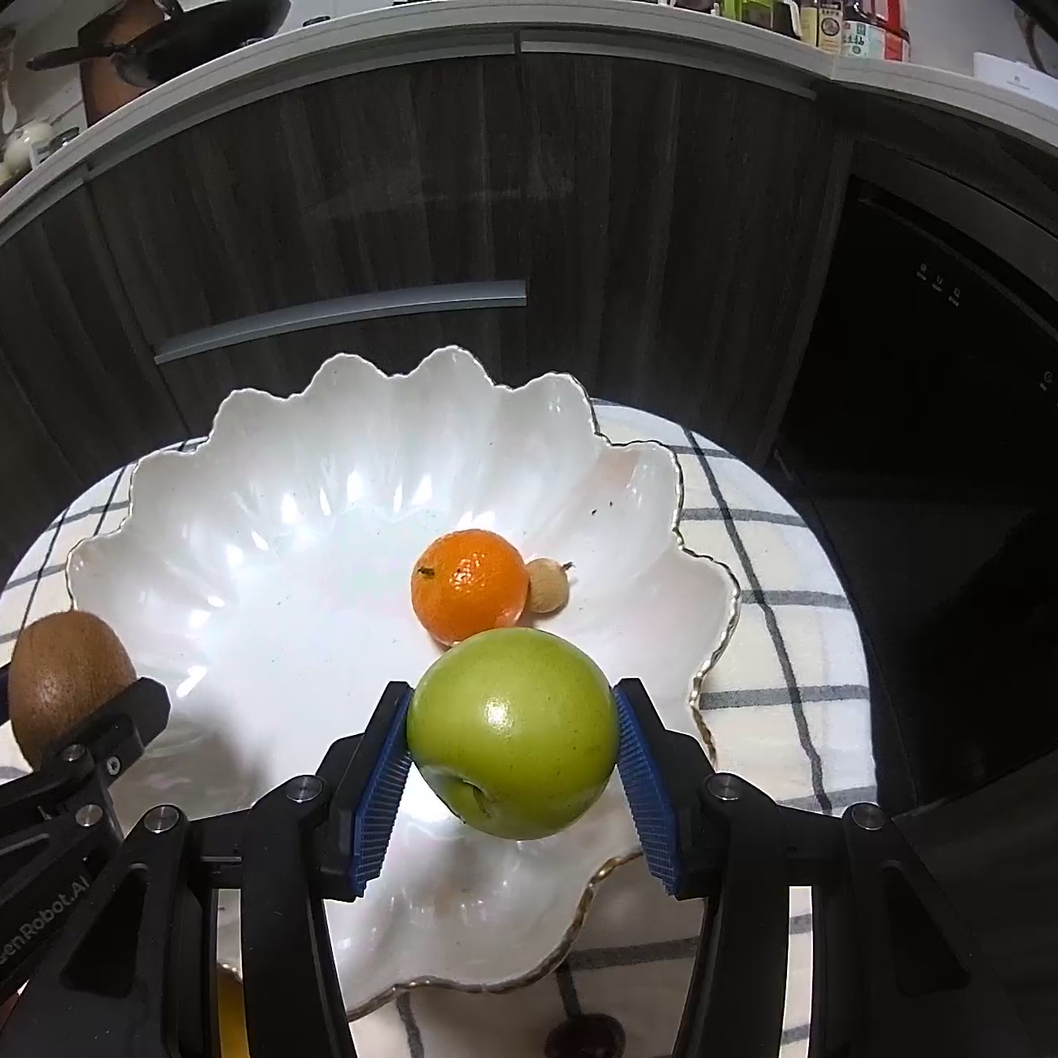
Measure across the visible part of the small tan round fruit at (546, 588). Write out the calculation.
Real size ≈ 2.5 cm
Endpoints: (546, 617), (548, 559)
Size in pixels = sqrt((548 - 546)^2 + (617 - 559)^2) = 58 px
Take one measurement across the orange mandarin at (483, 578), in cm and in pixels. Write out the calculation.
Real size ≈ 4.8 cm
Endpoints: (411, 602), (526, 564)
Size in pixels = sqrt((526 - 411)^2 + (602 - 564)^2) = 121 px
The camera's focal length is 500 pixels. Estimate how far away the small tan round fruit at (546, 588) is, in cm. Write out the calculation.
Distance = focal length * real size / size in pixels = 500 * 2.5 / 58 = 21.6 cm
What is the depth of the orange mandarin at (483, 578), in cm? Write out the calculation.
Distance = focal length * real size / size in pixels = 500 * 4.8 / 121 = 19.8 cm
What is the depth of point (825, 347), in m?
0.54
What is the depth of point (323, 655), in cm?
21.5
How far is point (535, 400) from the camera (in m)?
0.23
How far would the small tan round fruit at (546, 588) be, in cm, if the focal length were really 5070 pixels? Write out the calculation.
Distance = focal length * real size / size in pixels = 5070 * 2.5 / 58 = 218.5 cm
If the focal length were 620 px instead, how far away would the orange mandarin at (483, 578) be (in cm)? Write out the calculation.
Distance = focal length * real size / size in pixels = 620 * 4.8 / 121 = 24.6 cm
